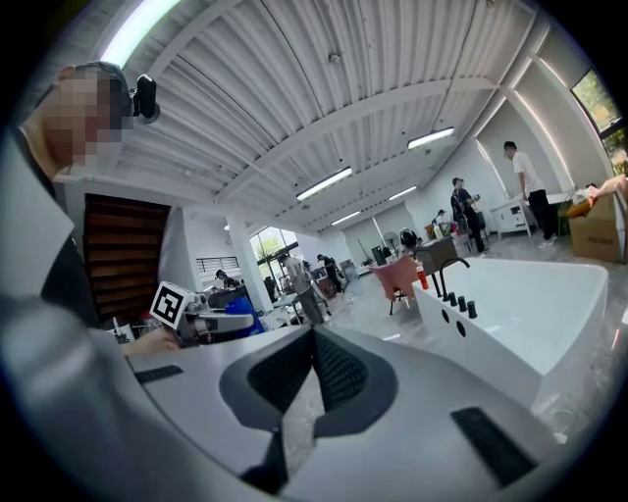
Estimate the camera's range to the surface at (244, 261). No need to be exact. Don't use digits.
Two hundred thirty-nine centimetres
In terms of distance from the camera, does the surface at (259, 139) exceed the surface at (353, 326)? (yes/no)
No
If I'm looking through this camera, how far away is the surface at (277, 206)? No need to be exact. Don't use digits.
Three hundred fifty-six centimetres
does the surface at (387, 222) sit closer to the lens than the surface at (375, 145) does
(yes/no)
No
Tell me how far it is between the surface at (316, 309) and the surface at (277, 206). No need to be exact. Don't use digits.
Two hundred sixty-one centimetres
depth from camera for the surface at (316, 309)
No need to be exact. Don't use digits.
Two hundred ninety-four centimetres
